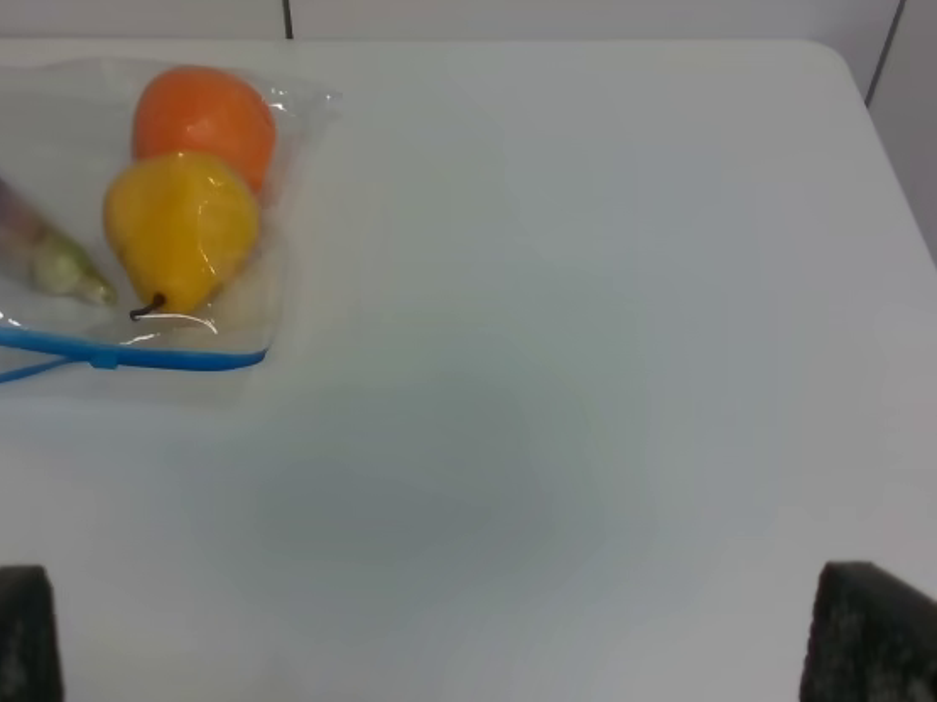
In the wrist camera's frame, what's the left/right, up/down and forward/back translation from the bag seen at (49, 127) to the yellow fruit seen at (181, 211)? Give it in centimetres. A rough figure will do. Use signs: + is right and down and forward.
[11, 7, -15]
Given that the orange fruit seen at (196, 108) won't move, must the bag seen at (49, 127) go left or right to reach it?
right
With fingers that open to 10 cm, is the yellow fruit seen at (181, 211) narrow enough for the gripper to close around it? Reply YES or NO.
YES.
